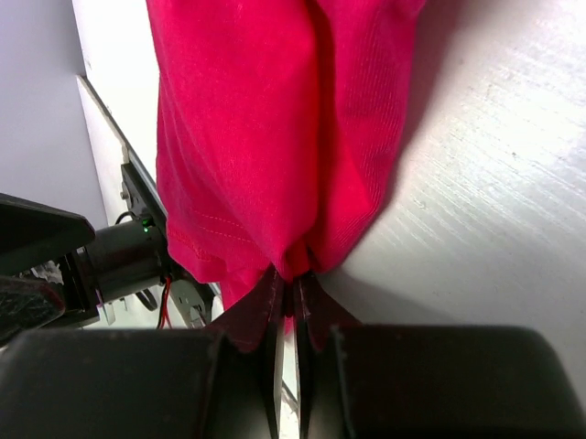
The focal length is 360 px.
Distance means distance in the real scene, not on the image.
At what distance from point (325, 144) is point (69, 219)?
12.7 centimetres

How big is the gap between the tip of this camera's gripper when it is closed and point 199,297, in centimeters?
16.3

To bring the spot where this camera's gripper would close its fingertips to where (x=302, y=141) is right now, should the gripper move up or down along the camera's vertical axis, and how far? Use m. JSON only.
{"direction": "up", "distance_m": 0.042}

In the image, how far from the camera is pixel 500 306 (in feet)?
0.28

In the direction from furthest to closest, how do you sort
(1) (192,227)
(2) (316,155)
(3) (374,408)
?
(1) (192,227)
(2) (316,155)
(3) (374,408)

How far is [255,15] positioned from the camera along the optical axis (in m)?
0.09

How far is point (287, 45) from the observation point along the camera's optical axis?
90 millimetres

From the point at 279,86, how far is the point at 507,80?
0.171ft

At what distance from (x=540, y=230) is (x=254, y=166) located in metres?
0.07

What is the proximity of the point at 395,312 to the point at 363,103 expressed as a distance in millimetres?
67

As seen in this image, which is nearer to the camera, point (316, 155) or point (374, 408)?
point (374, 408)

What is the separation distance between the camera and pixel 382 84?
8.2 cm

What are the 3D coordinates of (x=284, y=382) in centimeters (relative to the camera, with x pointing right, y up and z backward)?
(-0.3, -9.4, -20.4)

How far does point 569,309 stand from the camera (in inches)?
2.91

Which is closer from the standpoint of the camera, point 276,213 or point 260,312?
point 260,312

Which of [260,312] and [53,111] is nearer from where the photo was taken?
[260,312]

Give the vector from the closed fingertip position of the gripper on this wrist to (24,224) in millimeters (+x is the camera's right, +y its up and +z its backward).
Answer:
(-117, 18, -8)

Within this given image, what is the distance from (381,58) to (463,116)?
0.02 meters

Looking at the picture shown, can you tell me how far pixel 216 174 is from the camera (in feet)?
0.39

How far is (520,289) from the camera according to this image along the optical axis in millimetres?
81

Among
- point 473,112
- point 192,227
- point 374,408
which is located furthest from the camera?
point 192,227

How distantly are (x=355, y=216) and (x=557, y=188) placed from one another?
5.1 centimetres

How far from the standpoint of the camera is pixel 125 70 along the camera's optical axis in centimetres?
28.9

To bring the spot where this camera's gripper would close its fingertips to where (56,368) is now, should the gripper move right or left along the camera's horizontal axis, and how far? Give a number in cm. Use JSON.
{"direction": "left", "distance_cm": 2.0}

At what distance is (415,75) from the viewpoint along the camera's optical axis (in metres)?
0.09

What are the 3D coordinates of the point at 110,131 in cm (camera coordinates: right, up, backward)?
(-19.5, 9.4, -38.9)

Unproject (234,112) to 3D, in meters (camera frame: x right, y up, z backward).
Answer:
(-0.016, 0.031, -0.105)
